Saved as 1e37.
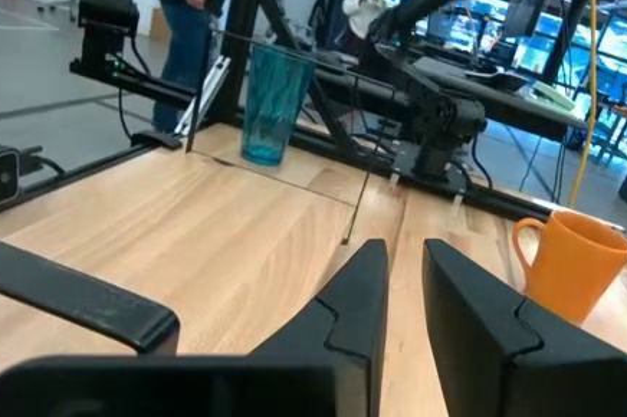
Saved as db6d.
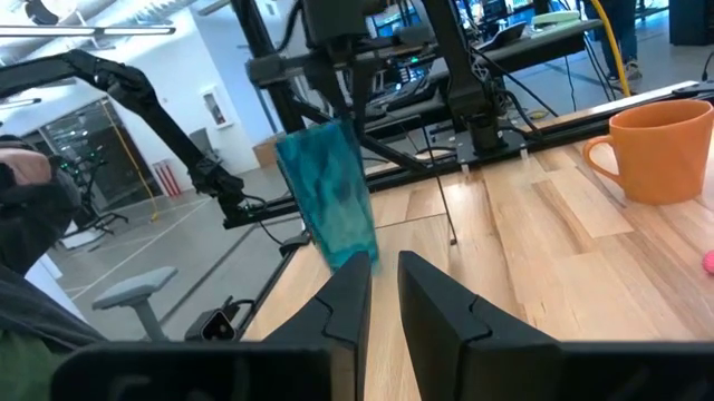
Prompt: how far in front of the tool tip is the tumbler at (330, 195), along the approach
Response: Something like 9.9 in.

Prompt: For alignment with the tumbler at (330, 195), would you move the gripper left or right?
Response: Easy: left.

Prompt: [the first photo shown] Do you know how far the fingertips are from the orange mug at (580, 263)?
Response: Distance is 16.7 in.

